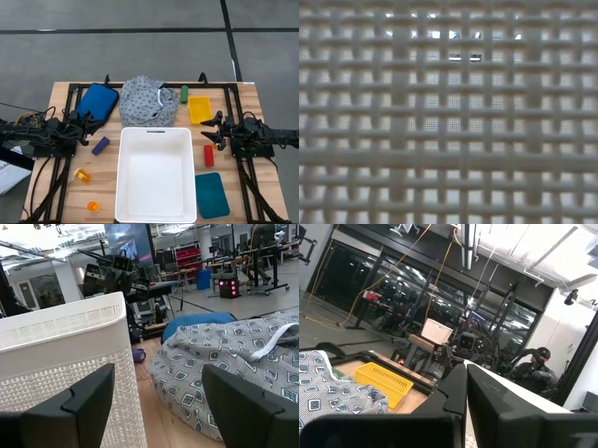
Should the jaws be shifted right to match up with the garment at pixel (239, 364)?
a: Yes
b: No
a
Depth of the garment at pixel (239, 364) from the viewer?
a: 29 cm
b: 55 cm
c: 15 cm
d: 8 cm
a
